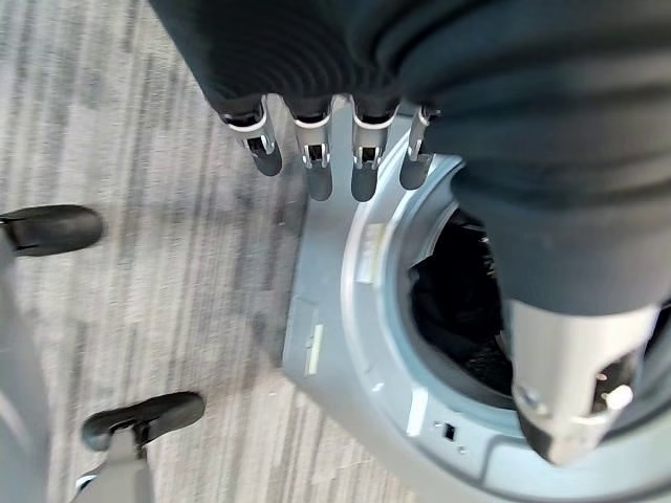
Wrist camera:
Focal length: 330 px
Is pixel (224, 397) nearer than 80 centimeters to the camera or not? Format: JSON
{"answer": true}
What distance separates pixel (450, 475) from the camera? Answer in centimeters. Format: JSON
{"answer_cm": 33.6}
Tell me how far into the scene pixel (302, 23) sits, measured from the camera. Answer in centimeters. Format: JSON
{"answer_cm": 5.8}
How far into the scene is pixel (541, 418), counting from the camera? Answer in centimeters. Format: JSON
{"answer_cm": 7.5}
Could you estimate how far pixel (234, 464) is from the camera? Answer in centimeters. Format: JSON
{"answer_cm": 63.9}
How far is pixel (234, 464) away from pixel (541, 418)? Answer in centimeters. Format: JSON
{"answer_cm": 71.1}
